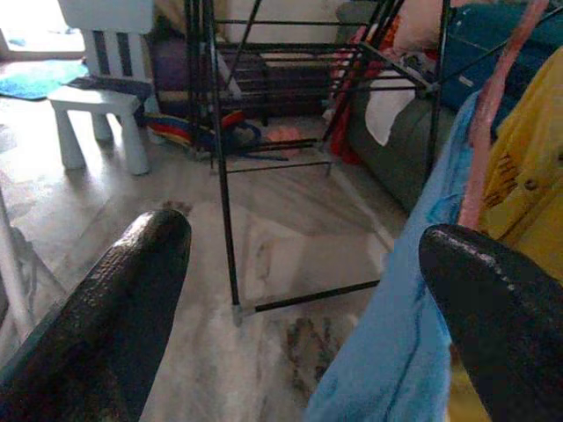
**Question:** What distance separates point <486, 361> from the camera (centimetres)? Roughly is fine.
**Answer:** Maybe 7 cm.

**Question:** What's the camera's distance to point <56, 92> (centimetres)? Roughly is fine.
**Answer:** Its depth is about 120 cm.

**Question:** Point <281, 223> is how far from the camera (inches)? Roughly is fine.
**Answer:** 46 in from the camera.

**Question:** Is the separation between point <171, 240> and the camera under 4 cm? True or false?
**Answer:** False

